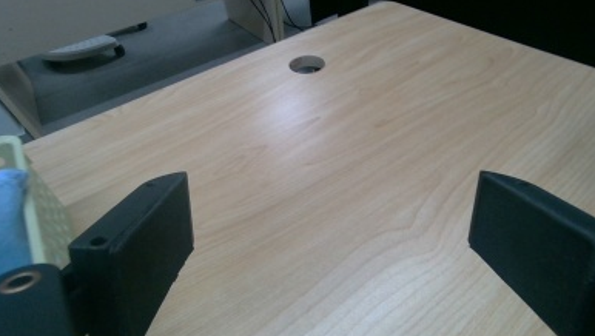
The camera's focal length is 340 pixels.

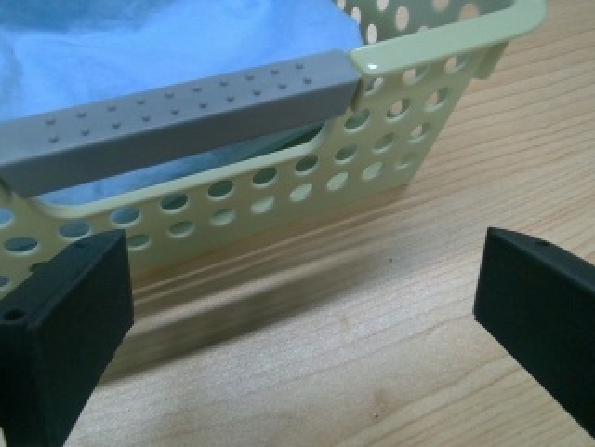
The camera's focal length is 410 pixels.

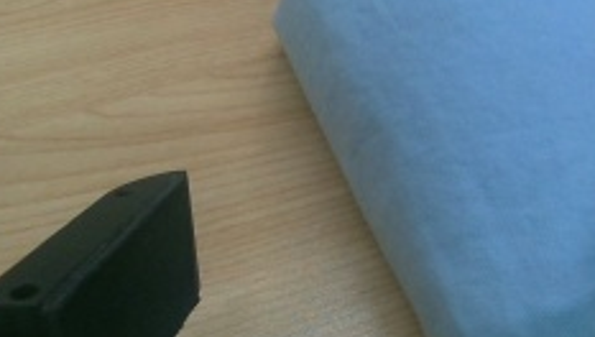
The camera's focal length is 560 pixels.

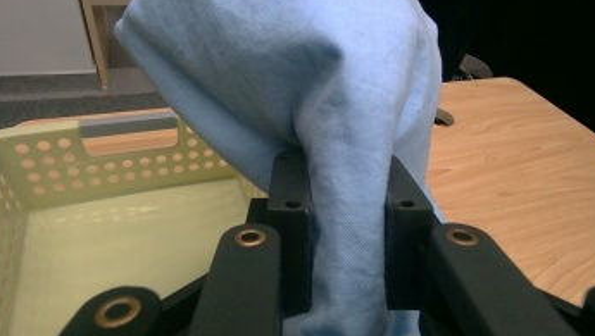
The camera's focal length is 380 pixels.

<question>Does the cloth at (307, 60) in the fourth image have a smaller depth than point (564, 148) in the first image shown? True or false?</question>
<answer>True.</answer>
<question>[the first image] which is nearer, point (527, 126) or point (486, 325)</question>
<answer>Point (486, 325).</answer>
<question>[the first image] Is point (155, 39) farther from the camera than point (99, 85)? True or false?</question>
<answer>True.</answer>
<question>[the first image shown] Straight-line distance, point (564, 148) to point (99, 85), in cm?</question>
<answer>183.2 cm.</answer>
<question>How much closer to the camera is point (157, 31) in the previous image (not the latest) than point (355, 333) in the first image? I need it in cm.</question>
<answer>4.5 cm.</answer>
